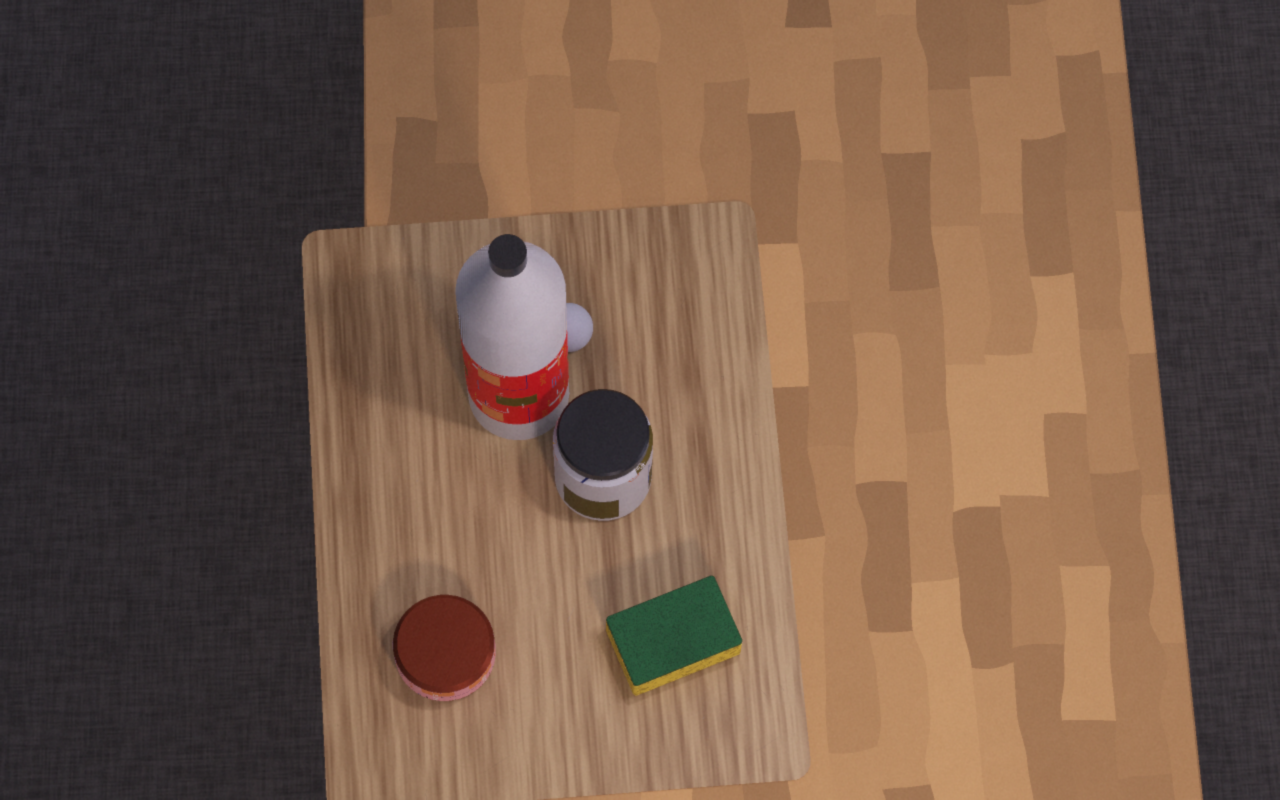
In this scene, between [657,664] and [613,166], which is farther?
[613,166]

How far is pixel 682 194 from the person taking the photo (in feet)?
8.81

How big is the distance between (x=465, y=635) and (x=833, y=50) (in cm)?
65.0

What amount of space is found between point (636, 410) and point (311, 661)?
3.487ft

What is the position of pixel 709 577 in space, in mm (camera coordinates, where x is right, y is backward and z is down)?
(58, -2521, 149)

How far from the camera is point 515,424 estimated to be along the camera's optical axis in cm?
256.3

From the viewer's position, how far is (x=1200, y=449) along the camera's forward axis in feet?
11.62

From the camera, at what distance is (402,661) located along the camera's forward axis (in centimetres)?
249.5

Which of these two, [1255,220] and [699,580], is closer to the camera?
[699,580]

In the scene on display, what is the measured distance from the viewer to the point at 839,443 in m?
2.60

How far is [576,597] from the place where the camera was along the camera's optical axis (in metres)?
2.55

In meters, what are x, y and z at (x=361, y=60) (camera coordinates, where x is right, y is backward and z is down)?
(-0.343, -3.708, -0.419)

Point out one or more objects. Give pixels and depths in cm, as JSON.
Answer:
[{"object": "sponge", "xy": [673, 635], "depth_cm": 250.3}, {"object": "bottle", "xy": [514, 337], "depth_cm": 238.0}]

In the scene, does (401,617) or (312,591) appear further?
(312,591)

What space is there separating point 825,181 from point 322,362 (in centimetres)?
47.7

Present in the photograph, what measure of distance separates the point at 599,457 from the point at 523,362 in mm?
109

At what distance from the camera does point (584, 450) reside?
2.48 meters

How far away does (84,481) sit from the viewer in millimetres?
3514
